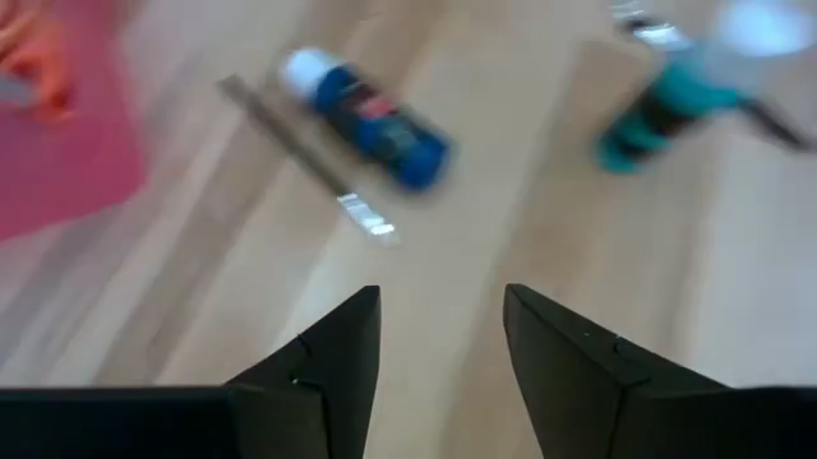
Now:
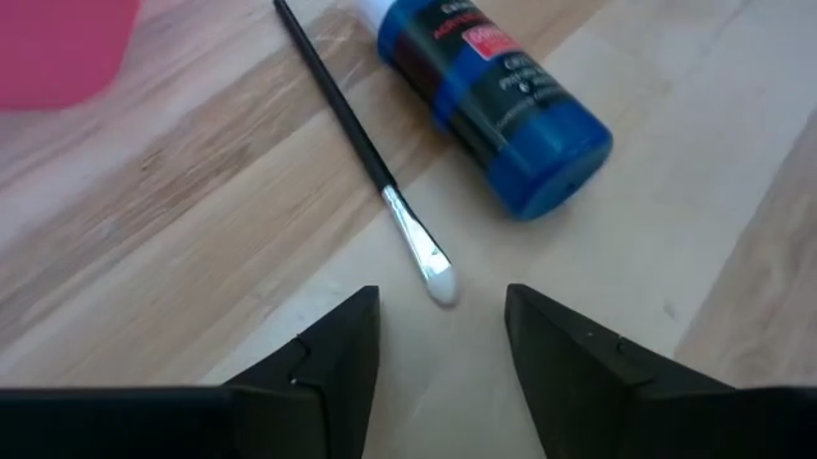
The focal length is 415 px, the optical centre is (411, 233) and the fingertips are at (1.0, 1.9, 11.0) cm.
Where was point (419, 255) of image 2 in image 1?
[373, 229]
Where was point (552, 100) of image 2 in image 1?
[421, 136]
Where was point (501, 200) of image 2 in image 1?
[408, 187]
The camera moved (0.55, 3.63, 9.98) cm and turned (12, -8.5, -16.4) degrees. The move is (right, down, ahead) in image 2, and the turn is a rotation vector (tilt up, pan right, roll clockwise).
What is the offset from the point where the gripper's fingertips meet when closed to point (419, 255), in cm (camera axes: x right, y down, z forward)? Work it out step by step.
Match in image 1: (373, 229)
Lens distortion: small
With the camera's turn undone = (373, 229) rotated by (-12, 8.5, 16.4) degrees = (424, 314)
Parallax in y = 314 - 255 = 59 px
Pixels from centre = 314 - 233 = 81 px
Depth = (focal length * move down - pixels from centre * move ahead) / parallax = (415 * 3.63 - 81 * 9.98) / 59 = (1506.45 - 808.38) / 59 = 698.07 / 59 = 11.8 cm
Right of the camera = (x - centre x) * depth / focal length = (419 - 411) * 11.8 / 415 = 0.2 cm
Down from the camera = (y - centre y) * depth / focal length = (255 - 233) * 11.8 / 415 = 0.6 cm
Offset = (right, down, depth) - fingertips = (0.2, 0.6, 11.8) - (1.0, 1.9, 11.0) = (-0.8, -1.3, 0.8) cm
Between the fingers? maybe
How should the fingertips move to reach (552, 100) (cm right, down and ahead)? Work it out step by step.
Match in image 1: (421, 136)
Lens distortion: small
With the camera's turn undone = (421, 136) rotated by (-12, 8.5, 16.4) degrees = (496, 238)
Parallax in y = 238 - 100 = 138 px
Pixels from centre = 238 - 233 = 5 px
Depth = (focal length * move down - pixels from centre * move ahead) / parallax = (415 * 3.63 - 5 * 9.98) / 138 = (1506.45 - 49.9) / 138 = 1456.55 / 138 = 10.6 cm
Right of the camera = (x - centre x) * depth / focal length = (552 - 411) * 10.6 / 415 = 3.6 cm
Down from the camera = (y - centre y) * depth / focal length = (100 - 233) * 10.6 / 415 = -3.4 cm
Offset = (right, down, depth) - fingertips = (3.6, -3.4, 10.6) - (1.0, 1.9, 11.0) = (2.6, -5.3, -0.4) cm
Between the fingers? no
